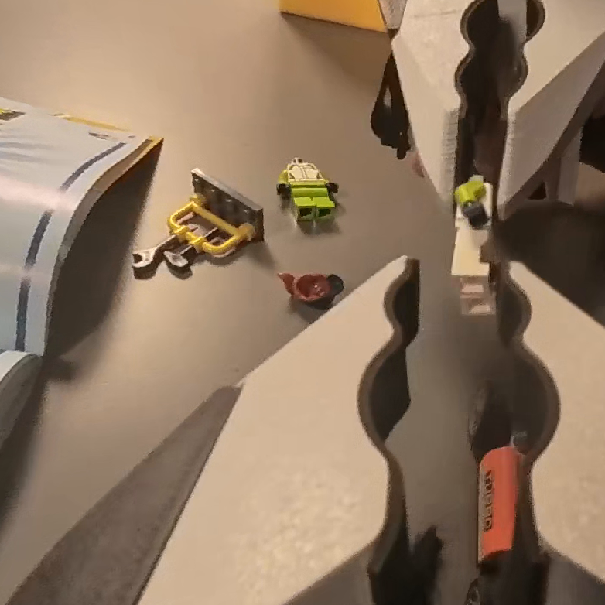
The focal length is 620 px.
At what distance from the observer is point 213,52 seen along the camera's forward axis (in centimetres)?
35.5

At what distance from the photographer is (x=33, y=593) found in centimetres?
7.5

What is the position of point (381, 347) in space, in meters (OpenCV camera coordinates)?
(0.015, 0.008, 0.103)

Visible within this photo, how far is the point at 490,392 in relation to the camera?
0.699 ft

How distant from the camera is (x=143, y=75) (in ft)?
1.091

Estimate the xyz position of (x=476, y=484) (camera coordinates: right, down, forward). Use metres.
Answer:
(0.057, 0.059, 0.190)

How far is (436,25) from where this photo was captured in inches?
7.00

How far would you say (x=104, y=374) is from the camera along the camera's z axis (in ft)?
0.702

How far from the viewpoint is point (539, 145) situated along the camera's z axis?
0.145 meters

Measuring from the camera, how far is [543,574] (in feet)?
0.213

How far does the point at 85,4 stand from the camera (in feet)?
1.218
